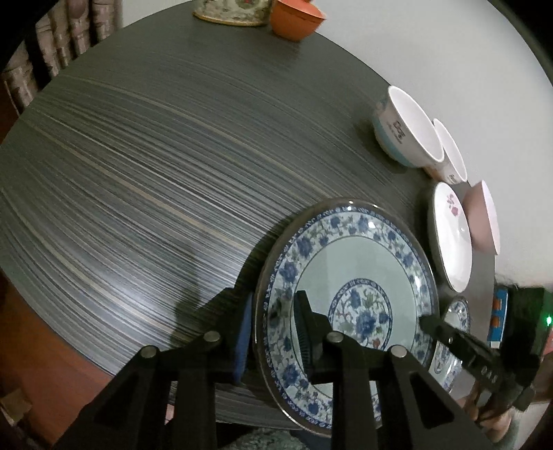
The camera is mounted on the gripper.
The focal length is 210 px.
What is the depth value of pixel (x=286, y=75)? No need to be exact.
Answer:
20 cm
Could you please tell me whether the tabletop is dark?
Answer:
Yes, the tabletop is dark.
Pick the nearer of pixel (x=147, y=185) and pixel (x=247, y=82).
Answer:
Pixel (x=147, y=185)
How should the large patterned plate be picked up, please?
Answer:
Gently, by the rim, keeping it level.
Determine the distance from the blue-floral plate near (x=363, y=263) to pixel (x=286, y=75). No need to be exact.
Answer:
23 cm
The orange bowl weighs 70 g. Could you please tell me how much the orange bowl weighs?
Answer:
It weighs 70 g.
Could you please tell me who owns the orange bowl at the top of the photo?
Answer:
I'm sorry, but the photo can't show who owns the orange bowl.
